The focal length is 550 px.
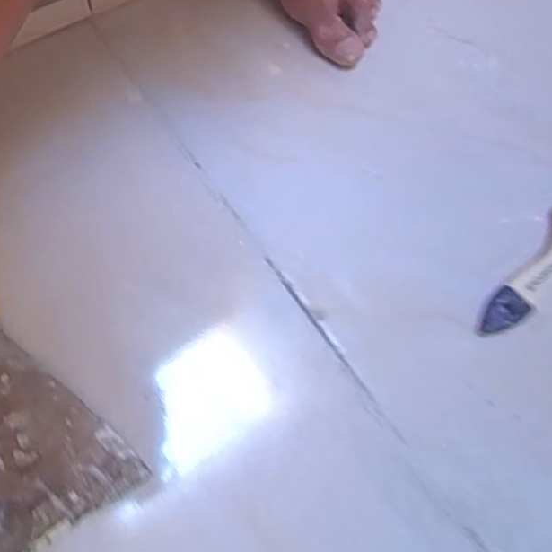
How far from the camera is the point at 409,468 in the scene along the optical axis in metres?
0.374

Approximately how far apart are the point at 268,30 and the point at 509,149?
21.6 centimetres

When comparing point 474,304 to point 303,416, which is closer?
point 303,416

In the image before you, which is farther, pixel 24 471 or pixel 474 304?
pixel 474 304

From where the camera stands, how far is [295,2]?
17.37 inches

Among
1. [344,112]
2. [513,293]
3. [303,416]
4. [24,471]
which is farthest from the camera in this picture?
[344,112]

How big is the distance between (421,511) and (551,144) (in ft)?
0.986

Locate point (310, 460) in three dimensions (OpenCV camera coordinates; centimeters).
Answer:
(1.7, 10.8, 36.1)

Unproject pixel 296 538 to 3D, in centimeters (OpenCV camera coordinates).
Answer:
(0.8, 14.5, 34.5)

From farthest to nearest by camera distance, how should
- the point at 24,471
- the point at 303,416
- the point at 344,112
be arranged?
the point at 344,112
the point at 303,416
the point at 24,471

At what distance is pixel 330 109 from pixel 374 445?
25.6cm

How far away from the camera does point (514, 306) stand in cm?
40.6

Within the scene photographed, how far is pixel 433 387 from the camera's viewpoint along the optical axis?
15.45 inches

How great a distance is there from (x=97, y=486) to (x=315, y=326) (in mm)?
167

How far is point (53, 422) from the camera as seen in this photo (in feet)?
1.056

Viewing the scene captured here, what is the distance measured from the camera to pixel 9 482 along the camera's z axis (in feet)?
1.010

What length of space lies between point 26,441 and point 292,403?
0.162 m

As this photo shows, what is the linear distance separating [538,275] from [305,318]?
166mm

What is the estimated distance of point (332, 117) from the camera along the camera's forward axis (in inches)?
18.01

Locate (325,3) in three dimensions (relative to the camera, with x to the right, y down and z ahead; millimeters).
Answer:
(41, -226, 436)

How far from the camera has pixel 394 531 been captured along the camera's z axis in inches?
14.11

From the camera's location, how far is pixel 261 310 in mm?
380

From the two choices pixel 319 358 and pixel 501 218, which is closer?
pixel 319 358
